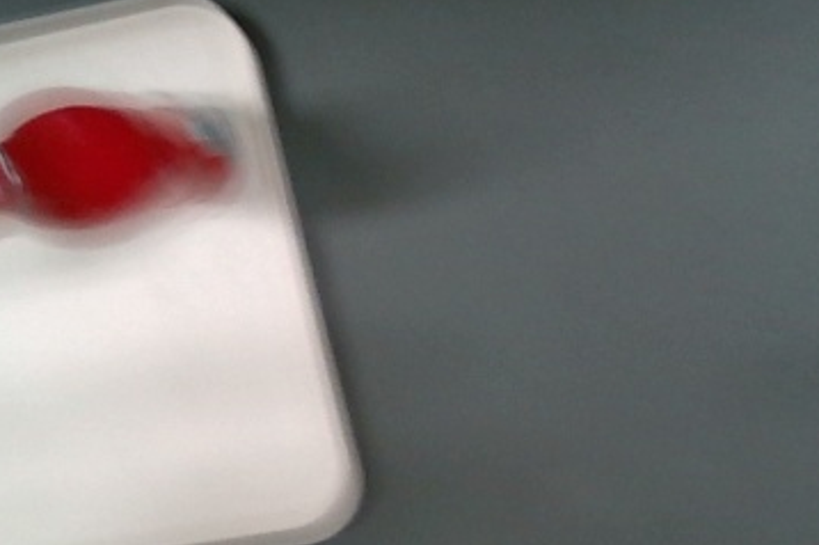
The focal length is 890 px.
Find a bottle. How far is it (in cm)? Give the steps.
Pixel: (83, 166)
Endpoints: (54, 108), (54, 223)
Apparent size = 223 - 108 = 115 px
Actual size ≈ 3.7 cm
Distance from the camera = focal length · actual size / apparent size = 890 · 3.7 / 115 = 28.6 cm
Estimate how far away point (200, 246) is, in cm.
42.8
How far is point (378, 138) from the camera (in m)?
0.419
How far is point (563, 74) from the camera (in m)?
0.412
